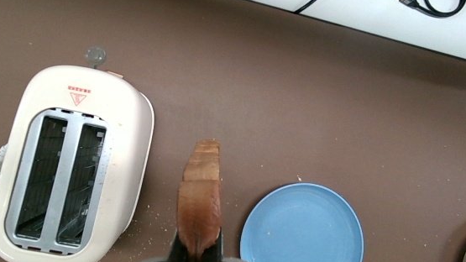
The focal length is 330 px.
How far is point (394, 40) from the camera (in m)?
0.576
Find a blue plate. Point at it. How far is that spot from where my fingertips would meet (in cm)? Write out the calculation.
Where the fingertips would meet: pixel (198, 244), depth ≈ 16.4 cm
Blue plate: pixel (302, 230), depth ≈ 52.5 cm
Ahead = object depth - fingertip depth = 52.5 - 16.4 = 36.1 cm
Right of the fingertips ≈ 14.6 cm
Down from the fingertips ≈ 11.5 cm
Straight-line distance = sqrt(ahead^2 + right^2 + down^2) = sqrt(36.1^2 + 14.6^2 + 11.5^2) = 40.6 cm
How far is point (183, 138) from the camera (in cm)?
51.9
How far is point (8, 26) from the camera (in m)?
0.497
